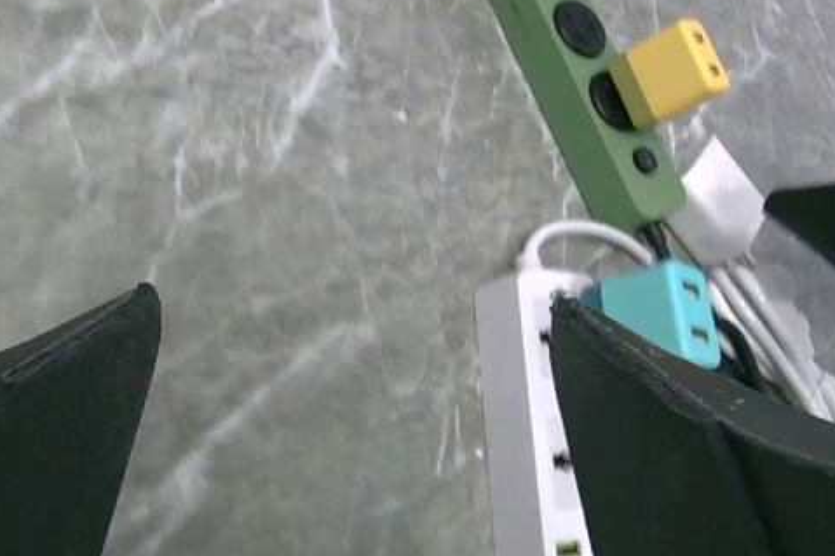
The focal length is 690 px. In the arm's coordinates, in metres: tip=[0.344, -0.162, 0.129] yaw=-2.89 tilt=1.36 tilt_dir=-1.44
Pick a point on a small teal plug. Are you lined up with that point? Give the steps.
Small teal plug: pixel (658, 311)
Going straight down, the gripper lands at: (205, 398)
Error right in the picture ≈ 0.146 m
Error up in the picture ≈ 0.035 m
Picture right, in the arm's axes = (cos(yaw), sin(yaw)) = (cos(-2.89), sin(-2.89)) = (-0.969, -0.249)
Picture up, in the arm's axes = (-sin(yaw), cos(yaw)) = (0.249, -0.969)
Move = error right · picture right + error up · picture up = 0.146 · (-0.969, -0.249) + 0.035 · (0.249, -0.969) = (-0.133, -0.070) m
New position = tip + move = (0.344, -0.162) + (-0.133, -0.070) = (0.211, -0.232) m
Distance to move = √((-0.133)² + (-0.070)²) = 0.150 m
Lined up (within 0.02 m)? 0.150 ≥ 0.02, so no
